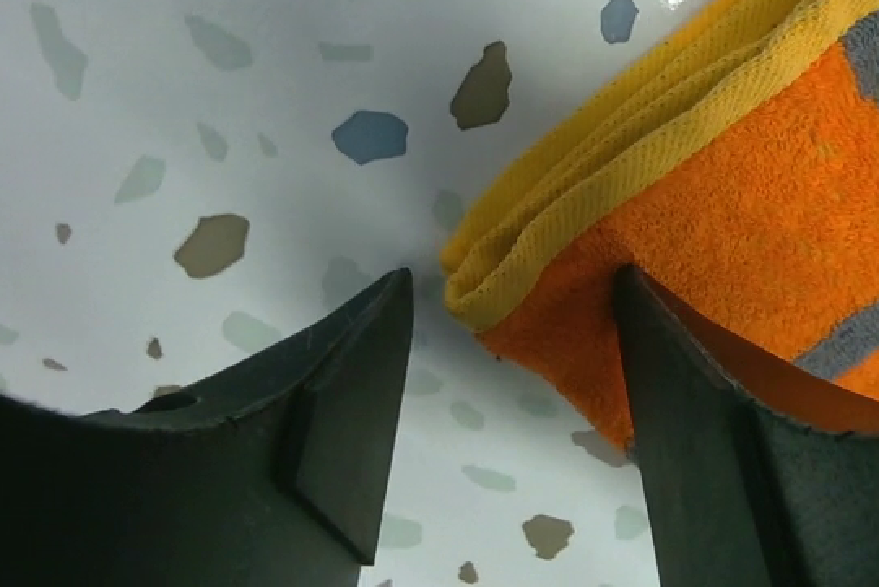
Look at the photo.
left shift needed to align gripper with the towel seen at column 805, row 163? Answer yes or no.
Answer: no
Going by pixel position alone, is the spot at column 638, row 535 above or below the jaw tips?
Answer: below
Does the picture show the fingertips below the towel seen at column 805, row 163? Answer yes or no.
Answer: yes
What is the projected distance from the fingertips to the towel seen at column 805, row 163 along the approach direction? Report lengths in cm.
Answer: approx. 0.5cm
